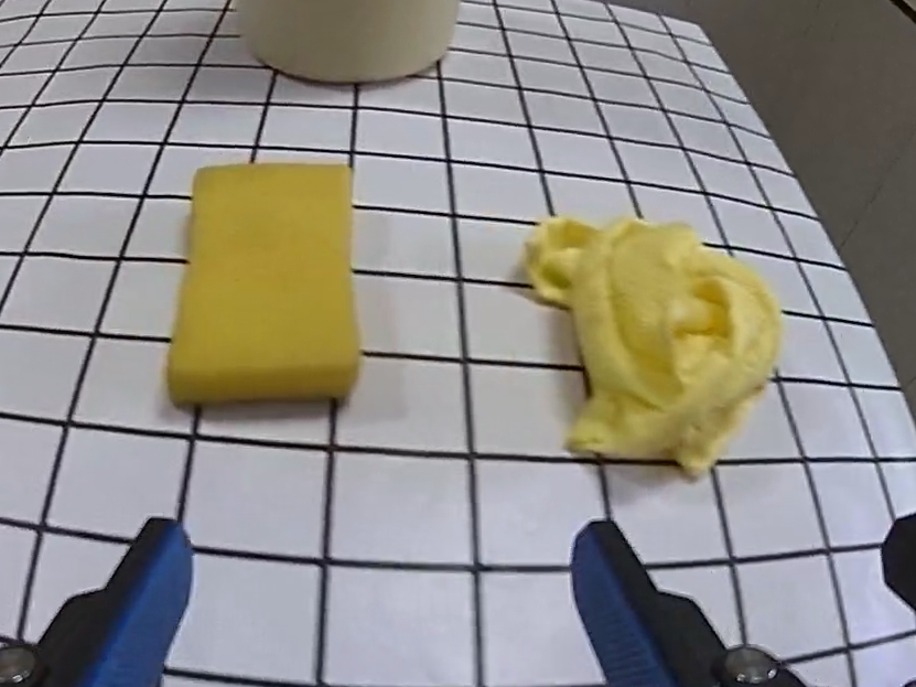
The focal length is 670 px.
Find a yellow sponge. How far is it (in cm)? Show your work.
Pixel: (268, 312)
Endpoints: (182, 286), (351, 278)
Size in pixels = √((351 − 182)² + (286 − 278)²) = 169 px
Real size ≈ 5.7 cm
Depth = focal length × real size / size in pixels = 670 × 5.7 / 169 = 22.6 cm
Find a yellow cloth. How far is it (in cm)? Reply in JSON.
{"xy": [678, 326], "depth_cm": 19.3}
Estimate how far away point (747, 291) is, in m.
0.204
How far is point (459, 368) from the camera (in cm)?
23.7
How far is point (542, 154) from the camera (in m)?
0.317
